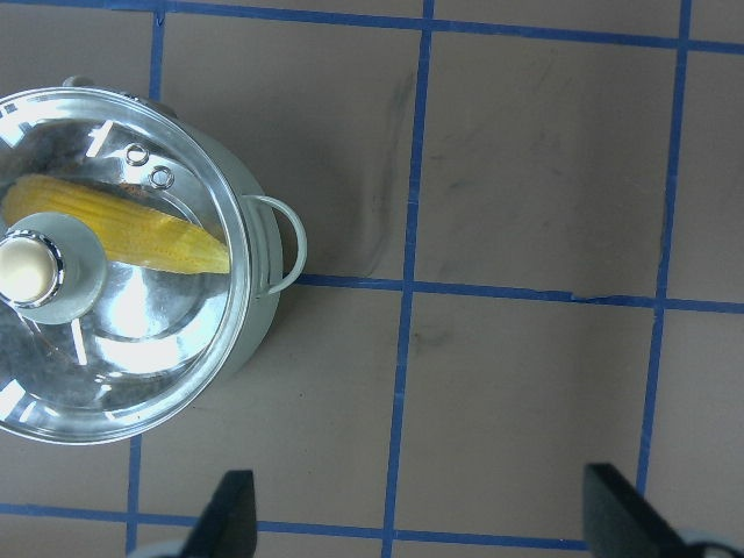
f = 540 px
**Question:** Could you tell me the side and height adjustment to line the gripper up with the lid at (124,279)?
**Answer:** Left by 21.1 centimetres / up by 3.3 centimetres.

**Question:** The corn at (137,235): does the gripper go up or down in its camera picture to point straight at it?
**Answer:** Up.

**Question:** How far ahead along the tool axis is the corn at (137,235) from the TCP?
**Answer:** 25.0 centimetres.

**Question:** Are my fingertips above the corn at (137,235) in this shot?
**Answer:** No.

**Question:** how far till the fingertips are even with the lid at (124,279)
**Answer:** 27.2 centimetres.

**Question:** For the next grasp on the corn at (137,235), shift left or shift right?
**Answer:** Left.

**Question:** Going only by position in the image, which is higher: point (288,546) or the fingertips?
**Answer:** The fingertips.

